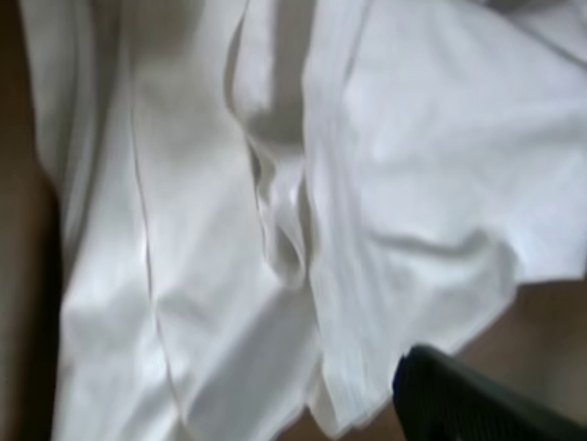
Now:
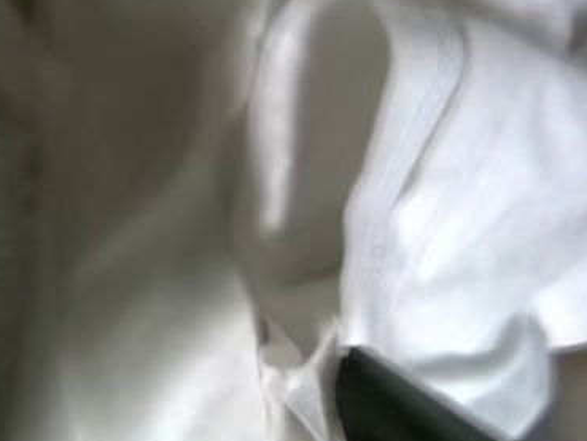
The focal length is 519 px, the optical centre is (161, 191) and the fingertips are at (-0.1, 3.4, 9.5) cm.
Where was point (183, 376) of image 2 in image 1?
[202, 184]
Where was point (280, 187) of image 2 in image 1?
[267, 77]
